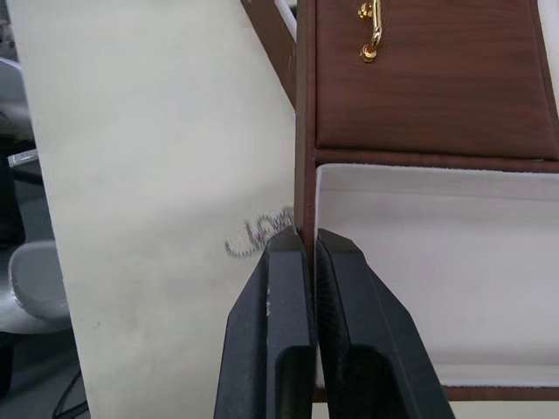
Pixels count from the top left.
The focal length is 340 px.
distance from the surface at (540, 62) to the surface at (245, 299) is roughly 0.120 m
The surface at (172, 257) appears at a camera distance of 0.223 m.
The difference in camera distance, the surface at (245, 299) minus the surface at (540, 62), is -0.041 m.
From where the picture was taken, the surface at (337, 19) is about 0.105 m away.
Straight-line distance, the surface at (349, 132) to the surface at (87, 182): 0.204 m.
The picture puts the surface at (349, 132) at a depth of 0.098 m.
